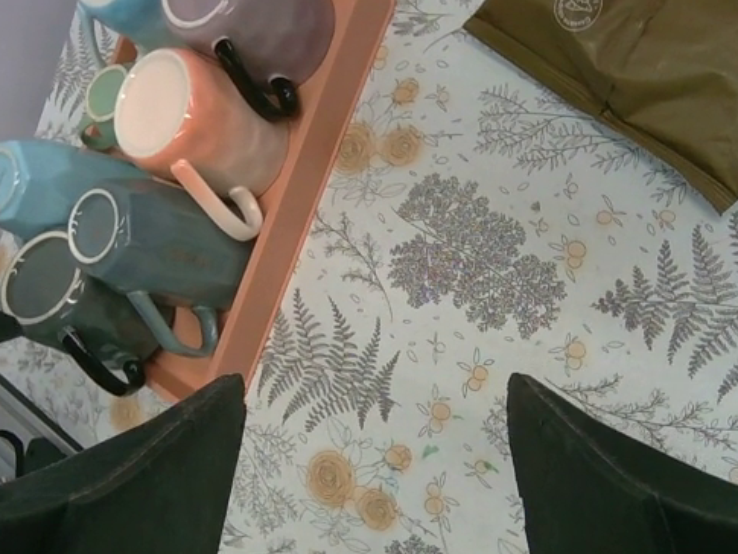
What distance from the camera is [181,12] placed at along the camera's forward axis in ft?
1.28

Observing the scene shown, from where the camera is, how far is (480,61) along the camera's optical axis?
0.40m

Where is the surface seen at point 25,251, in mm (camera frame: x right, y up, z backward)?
(-245, 18, -429)

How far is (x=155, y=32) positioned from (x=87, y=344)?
0.761 feet

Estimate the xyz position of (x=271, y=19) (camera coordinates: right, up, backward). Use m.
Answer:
(-0.062, 0.165, -0.393)

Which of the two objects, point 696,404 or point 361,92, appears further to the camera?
point 361,92

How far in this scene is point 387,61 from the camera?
17.14 inches

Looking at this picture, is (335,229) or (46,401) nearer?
(335,229)

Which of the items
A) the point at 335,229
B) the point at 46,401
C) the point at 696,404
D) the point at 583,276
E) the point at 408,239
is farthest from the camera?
the point at 46,401

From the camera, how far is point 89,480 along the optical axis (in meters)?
0.08

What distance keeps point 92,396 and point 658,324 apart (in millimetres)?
476

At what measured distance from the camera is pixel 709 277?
0.32 m

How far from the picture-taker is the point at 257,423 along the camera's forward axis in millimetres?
453

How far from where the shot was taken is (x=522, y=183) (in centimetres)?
37.7

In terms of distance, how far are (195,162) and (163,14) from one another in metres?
0.10

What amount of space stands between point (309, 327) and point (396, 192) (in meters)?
0.12

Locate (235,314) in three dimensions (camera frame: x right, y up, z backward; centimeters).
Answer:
(-9.5, -2.7, -42.7)

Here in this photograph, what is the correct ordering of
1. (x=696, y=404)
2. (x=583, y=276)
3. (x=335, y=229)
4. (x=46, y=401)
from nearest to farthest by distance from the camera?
(x=696, y=404), (x=583, y=276), (x=335, y=229), (x=46, y=401)

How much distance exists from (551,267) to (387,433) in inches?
6.05

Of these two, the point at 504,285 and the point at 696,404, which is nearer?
the point at 696,404

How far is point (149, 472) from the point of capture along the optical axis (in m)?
0.09

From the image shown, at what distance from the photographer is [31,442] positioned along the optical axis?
57.5 cm

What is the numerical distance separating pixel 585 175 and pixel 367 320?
170 millimetres
